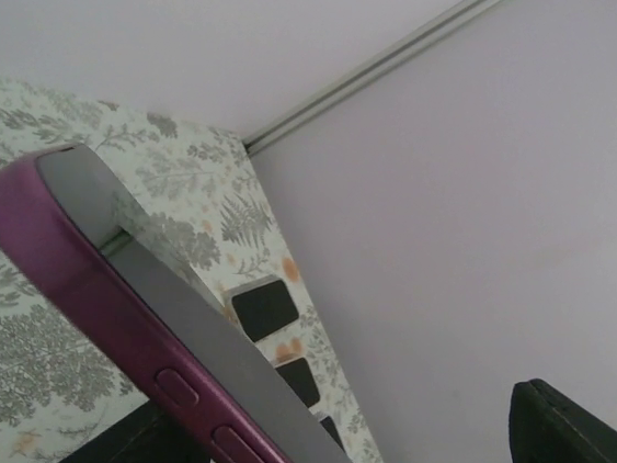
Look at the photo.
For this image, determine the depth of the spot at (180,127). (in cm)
74.1 centimeters
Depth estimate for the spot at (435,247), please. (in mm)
798 millimeters
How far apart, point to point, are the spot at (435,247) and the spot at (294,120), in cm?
34.8 centimeters
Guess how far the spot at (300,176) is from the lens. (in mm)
900 millimeters
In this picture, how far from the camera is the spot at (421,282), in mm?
811 millimeters
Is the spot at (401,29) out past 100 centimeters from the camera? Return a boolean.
false
